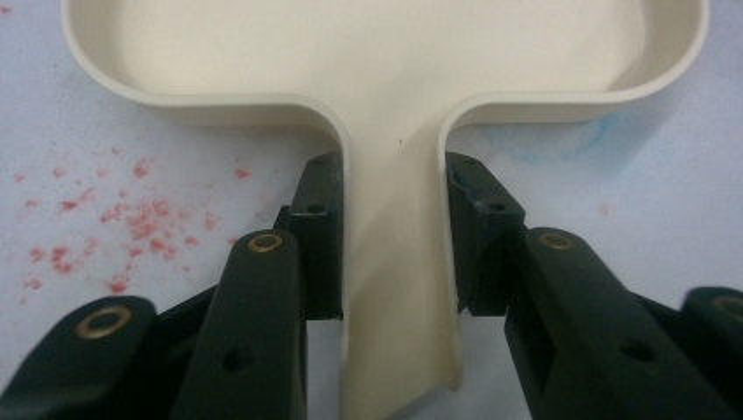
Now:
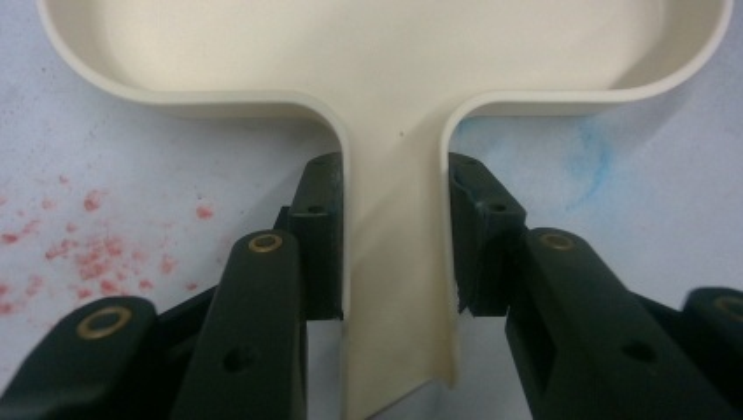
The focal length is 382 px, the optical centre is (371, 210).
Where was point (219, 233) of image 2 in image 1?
[257, 191]
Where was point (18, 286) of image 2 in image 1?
[76, 248]
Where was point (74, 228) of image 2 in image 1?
[125, 193]
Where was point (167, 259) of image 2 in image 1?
[209, 218]
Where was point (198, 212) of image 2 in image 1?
[237, 174]
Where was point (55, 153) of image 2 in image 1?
[107, 128]
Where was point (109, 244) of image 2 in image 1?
[157, 206]
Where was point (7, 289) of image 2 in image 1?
[67, 251]
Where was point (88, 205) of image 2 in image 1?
[137, 172]
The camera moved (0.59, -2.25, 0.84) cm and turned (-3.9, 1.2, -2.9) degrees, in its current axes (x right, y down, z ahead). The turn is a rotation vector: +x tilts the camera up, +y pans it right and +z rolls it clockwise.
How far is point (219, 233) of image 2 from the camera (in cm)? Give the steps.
Match in image 1: (257, 191)
Lens distortion: small
Without the rotation = (257, 191) rotated by (3.9, -1.2, 2.9) degrees = (249, 159)
Shift in y = 159 − 233 = -74 px
Pixels from centre = 159 − 210 = -51 px
Depth = (focal length × move down − pixels from centre × move ahead) ÷ shift = (382 × (-2.25) − (-51) × 0.84) ÷ (-74) = (-859.5 − (-42.84)) ÷ (-74) = -816.66 ÷ (-74) = 11.0 cm
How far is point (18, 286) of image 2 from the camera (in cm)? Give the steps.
Match in image 1: (76, 248)
Lens distortion: small
Without the rotation = (76, 248) rotated by (3.9, -1.2, 2.9) degrees = (63, 207)
Shift in y = 207 − 286 = -79 px
Pixels from centre = 207 − 210 = -3 px
Depth = (focal length × move down − pixels from centre × move ahead) ÷ shift = (382 × (-2.25) − (-3) × 0.84) ÷ (-79) = (-859.5 − (-2.52)) ÷ (-79) = -856.98 ÷ (-79) = 10.8 cm
